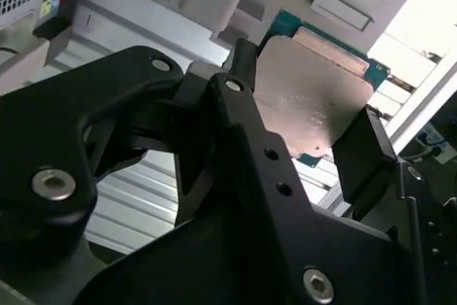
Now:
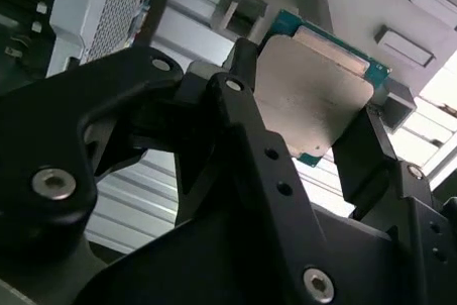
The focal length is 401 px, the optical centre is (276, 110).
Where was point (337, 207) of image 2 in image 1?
hidden
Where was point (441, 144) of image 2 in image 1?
[390, 118]
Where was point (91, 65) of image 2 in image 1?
on the gripper
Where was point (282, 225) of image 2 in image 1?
on the gripper
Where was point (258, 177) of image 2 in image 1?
on the gripper
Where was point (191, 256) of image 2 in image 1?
on the gripper
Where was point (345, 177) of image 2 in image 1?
on the gripper
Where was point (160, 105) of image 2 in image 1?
on the gripper
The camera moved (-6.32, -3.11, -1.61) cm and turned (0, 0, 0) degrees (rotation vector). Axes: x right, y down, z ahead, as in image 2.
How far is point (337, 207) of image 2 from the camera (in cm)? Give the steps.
Same point in image 1: hidden, so can't triangulate
Depth by eye ≈ 50.7 cm
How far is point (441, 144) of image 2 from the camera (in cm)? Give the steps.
Same point in image 1: (390, 118)
Lens distortion: small
Corrected for the turn = (390, 118) rotated by (0, 0, 0) degrees = (390, 118)
Disparity in x = 390 - 441 = -51 px
Pixels from centre = 390 - 276 = 114 px
Depth = (focal length * move right - pixels from centre * move ahead) / disparity = (401 * (-6.32) - 114 * (-1.61)) / (-51) = (-2534.32 - (-183.54)) / (-51) = -2350.78 / (-51) = 46.1 cm
